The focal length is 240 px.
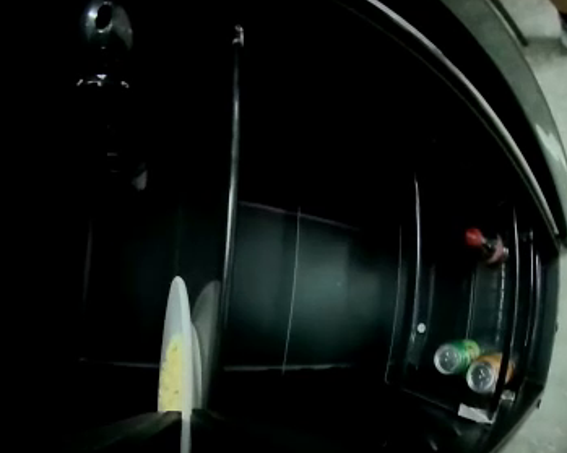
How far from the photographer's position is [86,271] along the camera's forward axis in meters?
0.253

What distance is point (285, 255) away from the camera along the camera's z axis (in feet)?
1.407

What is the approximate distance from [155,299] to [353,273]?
0.372 m

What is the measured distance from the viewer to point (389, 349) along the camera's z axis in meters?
0.491

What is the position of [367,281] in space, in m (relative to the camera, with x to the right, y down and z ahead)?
(0.174, 0.105, 0.510)

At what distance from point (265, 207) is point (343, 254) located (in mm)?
179

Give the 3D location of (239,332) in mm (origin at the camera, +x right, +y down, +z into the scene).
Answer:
(-64, 168, 367)

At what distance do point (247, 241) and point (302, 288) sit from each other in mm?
130

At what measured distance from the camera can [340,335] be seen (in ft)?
1.514

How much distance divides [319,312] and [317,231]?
146mm

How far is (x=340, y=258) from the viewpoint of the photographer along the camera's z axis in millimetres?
486

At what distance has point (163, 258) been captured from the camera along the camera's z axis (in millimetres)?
304

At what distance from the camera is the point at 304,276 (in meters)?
0.441

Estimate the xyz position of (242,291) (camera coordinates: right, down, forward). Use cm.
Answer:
(-6.2, 10.2, 38.1)

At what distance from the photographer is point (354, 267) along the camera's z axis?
0.500 metres

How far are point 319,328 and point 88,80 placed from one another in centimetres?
46.5

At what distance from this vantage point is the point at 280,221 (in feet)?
1.424
